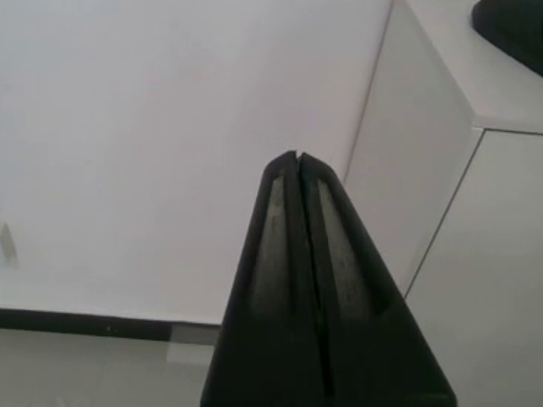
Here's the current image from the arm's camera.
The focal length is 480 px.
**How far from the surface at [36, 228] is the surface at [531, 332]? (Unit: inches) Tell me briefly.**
Straight line: 24.8 inches.

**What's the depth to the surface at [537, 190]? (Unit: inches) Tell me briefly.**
Approximately 12.6 inches.

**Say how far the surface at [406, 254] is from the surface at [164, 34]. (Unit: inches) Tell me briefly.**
Straight line: 13.2 inches.

